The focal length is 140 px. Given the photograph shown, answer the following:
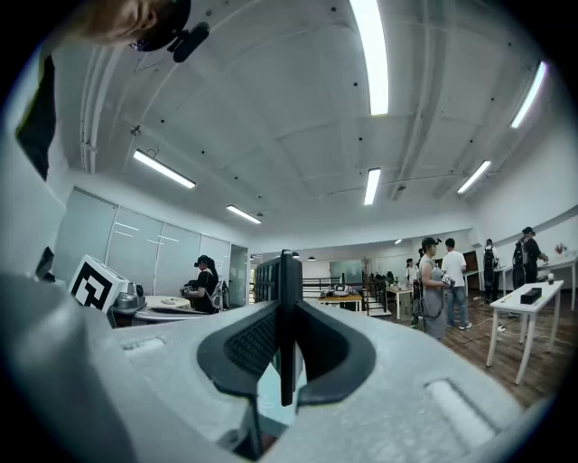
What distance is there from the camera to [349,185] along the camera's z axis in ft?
11.646

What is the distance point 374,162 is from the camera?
2618 millimetres

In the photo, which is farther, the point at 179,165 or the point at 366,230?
the point at 366,230

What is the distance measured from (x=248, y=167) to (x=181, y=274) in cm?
307.9

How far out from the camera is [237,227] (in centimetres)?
470.1

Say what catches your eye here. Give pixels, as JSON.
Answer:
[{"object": "calculator", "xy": [285, 297]}]

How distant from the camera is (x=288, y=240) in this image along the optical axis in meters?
4.759

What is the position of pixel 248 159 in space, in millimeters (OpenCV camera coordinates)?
(-923, -1631, 2752)

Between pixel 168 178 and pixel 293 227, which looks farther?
pixel 293 227

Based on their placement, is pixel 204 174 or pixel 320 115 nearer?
pixel 320 115

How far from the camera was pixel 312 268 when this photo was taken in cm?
607.6

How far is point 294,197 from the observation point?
422.8 cm

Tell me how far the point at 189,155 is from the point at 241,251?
3.525 metres

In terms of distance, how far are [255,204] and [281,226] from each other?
1.241 metres

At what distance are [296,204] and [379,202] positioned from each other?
2745 millimetres

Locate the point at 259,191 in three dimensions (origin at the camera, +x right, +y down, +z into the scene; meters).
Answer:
(-0.922, -1.255, 3.943)

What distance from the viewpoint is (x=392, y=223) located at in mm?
3570

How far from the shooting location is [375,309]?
3.329 meters
